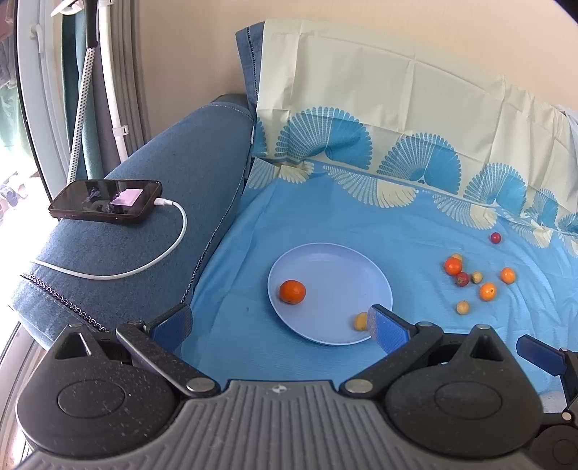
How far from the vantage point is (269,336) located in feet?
1.137

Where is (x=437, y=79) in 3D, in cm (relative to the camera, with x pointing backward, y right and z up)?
(-52.1, 40.9, 42.5)

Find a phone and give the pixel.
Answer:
[107,201]

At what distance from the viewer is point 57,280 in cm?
19.0

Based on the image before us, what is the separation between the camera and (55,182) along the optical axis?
71.9cm

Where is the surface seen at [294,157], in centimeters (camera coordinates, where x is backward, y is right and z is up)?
(-67.0, 3.3, 21.8)

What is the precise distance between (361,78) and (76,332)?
0.706 meters

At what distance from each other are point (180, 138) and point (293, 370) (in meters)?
0.427

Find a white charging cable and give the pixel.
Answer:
(173, 246)

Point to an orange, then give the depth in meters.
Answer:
[293, 291], 0.373 meters

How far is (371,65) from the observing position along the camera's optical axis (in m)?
0.536

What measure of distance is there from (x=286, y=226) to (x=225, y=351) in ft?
0.898

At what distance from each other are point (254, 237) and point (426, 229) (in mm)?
385

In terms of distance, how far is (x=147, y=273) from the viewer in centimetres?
25.6

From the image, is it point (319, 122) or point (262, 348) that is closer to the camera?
point (262, 348)

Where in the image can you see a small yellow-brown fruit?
(360, 321)

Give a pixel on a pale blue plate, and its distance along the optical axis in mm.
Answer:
(336, 268), 442 mm

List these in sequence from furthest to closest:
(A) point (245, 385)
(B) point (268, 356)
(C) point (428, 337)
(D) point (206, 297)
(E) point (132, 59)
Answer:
(E) point (132, 59)
(D) point (206, 297)
(B) point (268, 356)
(C) point (428, 337)
(A) point (245, 385)

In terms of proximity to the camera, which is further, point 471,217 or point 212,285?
point 471,217

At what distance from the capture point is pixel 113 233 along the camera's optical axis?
9.97 inches

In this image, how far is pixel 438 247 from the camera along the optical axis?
1.685ft

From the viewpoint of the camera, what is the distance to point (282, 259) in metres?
0.428
